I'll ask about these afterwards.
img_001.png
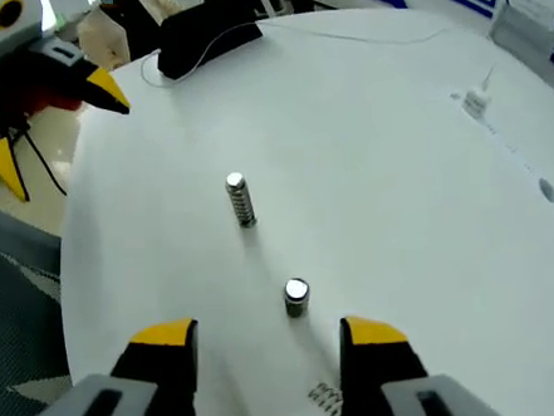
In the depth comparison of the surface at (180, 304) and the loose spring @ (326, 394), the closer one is the loose spring @ (326, 394).
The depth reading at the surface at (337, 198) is 24 cm.
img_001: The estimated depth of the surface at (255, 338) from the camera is 18 cm.
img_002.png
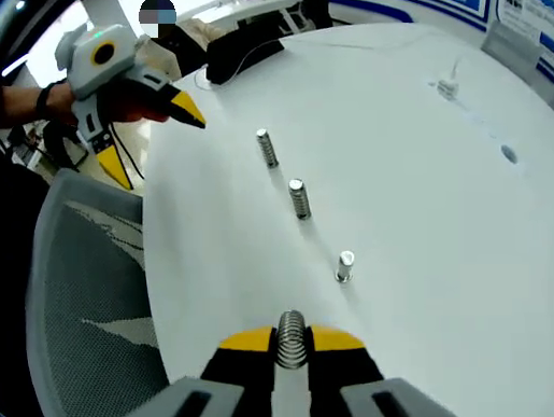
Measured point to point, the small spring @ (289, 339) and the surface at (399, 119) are 34 cm apart.
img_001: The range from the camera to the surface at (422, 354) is 16 cm.
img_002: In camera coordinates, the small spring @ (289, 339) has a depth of 10 cm.
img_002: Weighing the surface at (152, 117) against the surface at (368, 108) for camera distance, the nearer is the surface at (152, 117).
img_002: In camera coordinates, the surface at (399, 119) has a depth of 30 cm.
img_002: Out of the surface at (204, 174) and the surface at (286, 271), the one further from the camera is the surface at (204, 174).
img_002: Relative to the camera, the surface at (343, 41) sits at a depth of 50 cm.
